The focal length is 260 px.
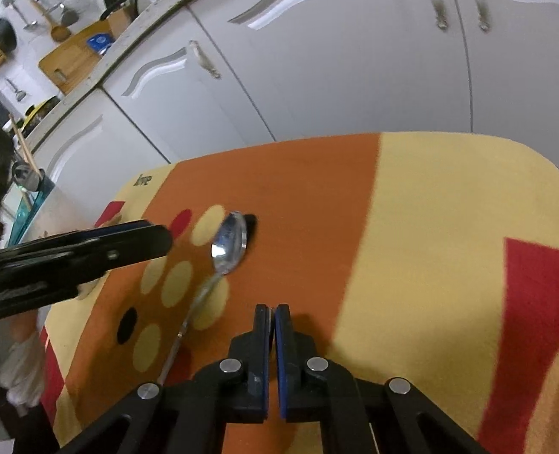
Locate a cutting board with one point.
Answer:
(71, 55)

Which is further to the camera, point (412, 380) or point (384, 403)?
point (412, 380)

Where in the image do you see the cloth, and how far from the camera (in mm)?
(433, 221), 131 mm

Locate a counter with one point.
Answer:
(161, 8)

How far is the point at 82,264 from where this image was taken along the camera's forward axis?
0.300 feet

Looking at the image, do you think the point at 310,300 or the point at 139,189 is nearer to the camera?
the point at 310,300

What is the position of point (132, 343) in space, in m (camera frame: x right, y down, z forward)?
(-0.118, 0.093, 0.173)

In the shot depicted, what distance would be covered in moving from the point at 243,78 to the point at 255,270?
48.0 cm

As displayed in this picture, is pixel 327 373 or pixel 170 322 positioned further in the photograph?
pixel 170 322

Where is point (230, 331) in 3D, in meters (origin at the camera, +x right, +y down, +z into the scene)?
(-0.029, 0.061, 0.145)

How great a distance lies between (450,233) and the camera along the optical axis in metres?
0.123

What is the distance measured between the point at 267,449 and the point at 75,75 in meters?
1.252

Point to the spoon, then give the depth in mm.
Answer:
(230,244), 174 mm

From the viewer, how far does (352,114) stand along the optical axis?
0.477 m

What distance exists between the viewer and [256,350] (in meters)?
0.085

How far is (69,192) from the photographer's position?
1.885 feet

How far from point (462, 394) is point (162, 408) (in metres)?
0.116

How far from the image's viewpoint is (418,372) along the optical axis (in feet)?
0.297

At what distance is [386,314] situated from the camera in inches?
4.51

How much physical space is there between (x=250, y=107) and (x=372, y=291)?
0.541 m

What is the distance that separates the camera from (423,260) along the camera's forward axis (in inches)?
4.79
